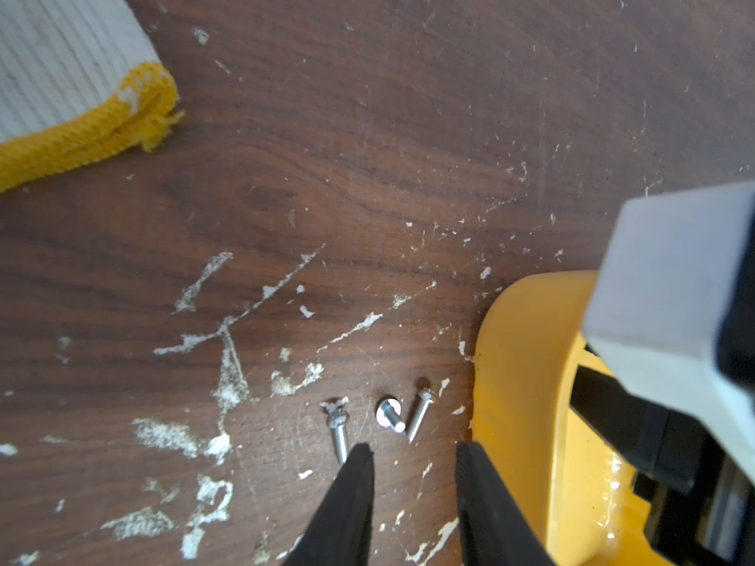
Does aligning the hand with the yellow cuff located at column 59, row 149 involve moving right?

No

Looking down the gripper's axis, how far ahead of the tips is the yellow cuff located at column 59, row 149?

3.1 cm

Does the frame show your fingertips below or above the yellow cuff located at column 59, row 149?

Below

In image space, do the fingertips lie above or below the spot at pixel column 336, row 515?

Above

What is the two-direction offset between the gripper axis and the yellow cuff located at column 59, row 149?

Left by 9.7 cm, up by 7.8 cm

